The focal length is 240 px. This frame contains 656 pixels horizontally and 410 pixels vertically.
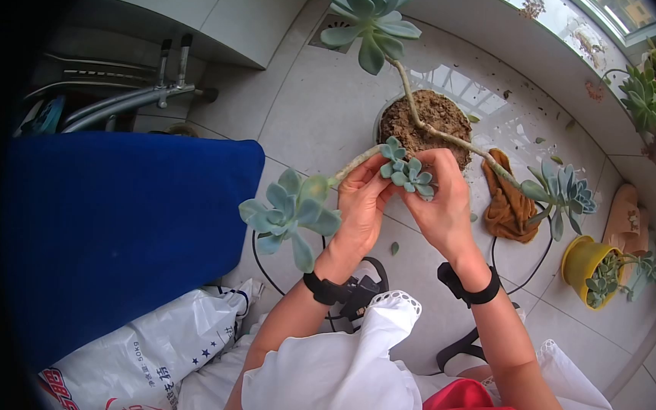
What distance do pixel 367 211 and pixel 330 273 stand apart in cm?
9.5

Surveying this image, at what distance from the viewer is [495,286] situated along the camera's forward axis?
0.768 feet

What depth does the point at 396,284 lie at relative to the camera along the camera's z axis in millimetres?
473

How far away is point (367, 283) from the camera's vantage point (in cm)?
32.2

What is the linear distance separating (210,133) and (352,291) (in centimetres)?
54.1

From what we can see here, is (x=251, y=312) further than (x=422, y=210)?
Yes

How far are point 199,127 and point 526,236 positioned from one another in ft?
2.790

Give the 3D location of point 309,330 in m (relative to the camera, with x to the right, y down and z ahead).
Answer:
(-0.031, 0.176, 0.299)

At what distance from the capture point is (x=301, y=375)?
121 mm

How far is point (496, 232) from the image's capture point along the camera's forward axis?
38.5cm

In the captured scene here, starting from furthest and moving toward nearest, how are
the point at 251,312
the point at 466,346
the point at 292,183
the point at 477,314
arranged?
the point at 251,312, the point at 466,346, the point at 477,314, the point at 292,183

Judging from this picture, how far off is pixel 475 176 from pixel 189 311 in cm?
66.7

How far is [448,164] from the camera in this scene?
24.9cm

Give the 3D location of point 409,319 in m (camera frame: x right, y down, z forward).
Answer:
(0.089, 0.128, 0.228)

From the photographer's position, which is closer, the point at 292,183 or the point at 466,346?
the point at 292,183

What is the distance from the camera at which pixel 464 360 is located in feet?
1.235

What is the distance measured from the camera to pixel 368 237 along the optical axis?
30.7 cm

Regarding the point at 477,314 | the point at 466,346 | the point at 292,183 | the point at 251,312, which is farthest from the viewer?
the point at 251,312

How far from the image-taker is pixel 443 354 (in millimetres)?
445

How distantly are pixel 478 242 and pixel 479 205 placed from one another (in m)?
0.081

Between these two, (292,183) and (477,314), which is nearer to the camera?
(292,183)

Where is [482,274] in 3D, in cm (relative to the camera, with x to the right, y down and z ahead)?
(19.3, 8.6, 24.1)

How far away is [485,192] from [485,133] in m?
1.405
